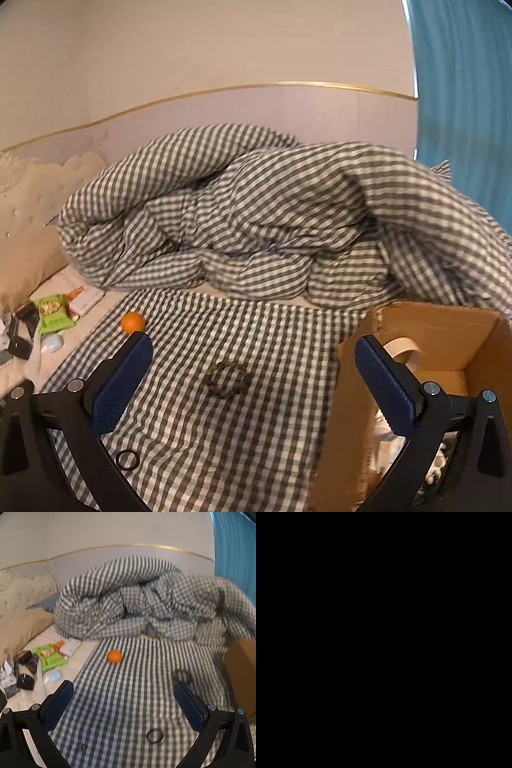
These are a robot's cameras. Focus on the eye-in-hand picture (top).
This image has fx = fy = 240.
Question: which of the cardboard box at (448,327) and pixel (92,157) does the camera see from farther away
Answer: pixel (92,157)

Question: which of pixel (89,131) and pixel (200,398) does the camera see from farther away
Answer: pixel (89,131)

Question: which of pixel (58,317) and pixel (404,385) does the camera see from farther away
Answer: pixel (58,317)

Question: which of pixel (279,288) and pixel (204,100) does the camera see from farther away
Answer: pixel (204,100)

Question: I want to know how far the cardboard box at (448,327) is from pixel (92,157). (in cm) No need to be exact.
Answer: 194 cm

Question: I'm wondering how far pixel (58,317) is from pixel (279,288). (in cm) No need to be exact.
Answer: 56 cm

